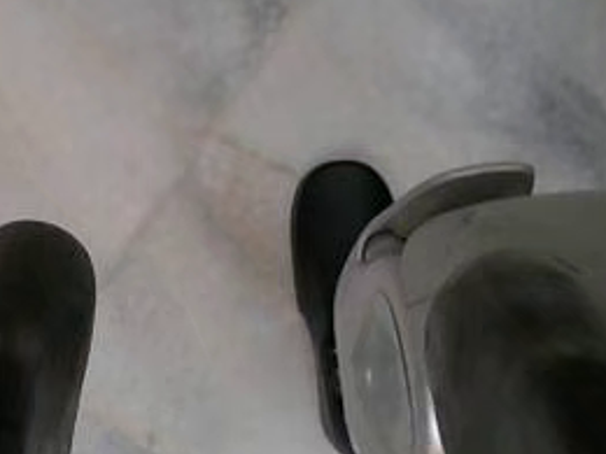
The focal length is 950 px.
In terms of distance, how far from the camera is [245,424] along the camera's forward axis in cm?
62.8

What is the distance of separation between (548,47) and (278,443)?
312mm

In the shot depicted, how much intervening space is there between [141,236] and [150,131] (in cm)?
6.9

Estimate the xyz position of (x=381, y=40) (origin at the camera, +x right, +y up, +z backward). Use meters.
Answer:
(0.048, 0.120, -0.624)

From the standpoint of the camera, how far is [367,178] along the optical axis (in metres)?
0.618

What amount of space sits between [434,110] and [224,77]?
0.137 meters

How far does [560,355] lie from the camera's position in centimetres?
7.8

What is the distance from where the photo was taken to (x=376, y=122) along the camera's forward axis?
2.056 feet

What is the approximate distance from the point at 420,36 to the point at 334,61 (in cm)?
5.8

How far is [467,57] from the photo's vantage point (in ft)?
2.064

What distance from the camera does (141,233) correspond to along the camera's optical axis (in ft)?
2.034

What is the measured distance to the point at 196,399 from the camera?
0.626m

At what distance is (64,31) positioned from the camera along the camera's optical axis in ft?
2.004

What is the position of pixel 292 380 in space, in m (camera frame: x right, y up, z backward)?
(-0.009, -0.102, -0.628)

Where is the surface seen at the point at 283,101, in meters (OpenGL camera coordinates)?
(-0.015, 0.082, -0.622)

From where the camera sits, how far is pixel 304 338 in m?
0.628
